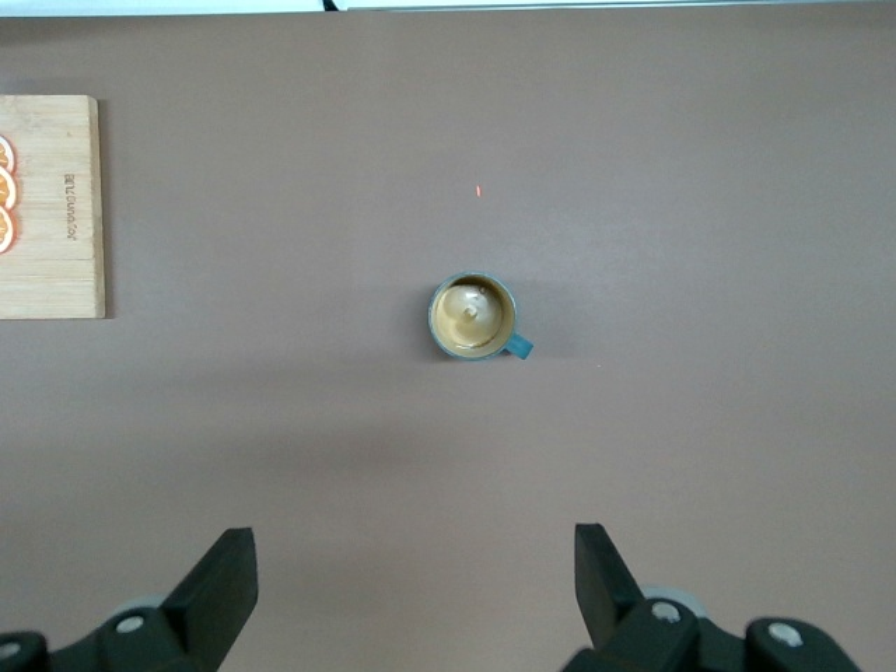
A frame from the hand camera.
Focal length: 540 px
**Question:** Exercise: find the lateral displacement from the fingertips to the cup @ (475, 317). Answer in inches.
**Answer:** That's 1.6 in right.

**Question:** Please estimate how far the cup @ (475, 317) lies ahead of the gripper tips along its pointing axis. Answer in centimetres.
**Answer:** 43.1 cm in the pointing direction.

